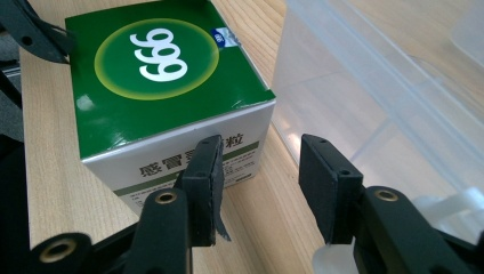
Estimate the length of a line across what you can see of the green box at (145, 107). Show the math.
Real size ≈ 7.2 cm
Edges: (77, 118), (268, 89)
Size in the image = √((268 − 77)² + (118 − 89)²) = 193 px
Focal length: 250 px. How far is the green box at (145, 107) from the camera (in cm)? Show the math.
Depth = focal length × real size ÷ size in the image = 250 × 7.2 ÷ 193 = 9.3 cm
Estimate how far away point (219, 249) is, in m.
0.140
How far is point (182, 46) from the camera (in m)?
0.116
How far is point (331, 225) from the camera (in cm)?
7.4
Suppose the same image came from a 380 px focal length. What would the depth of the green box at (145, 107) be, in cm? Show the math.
Depth = focal length × real size ÷ size in the image = 380 × 7.2 ÷ 193 = 14.2 cm
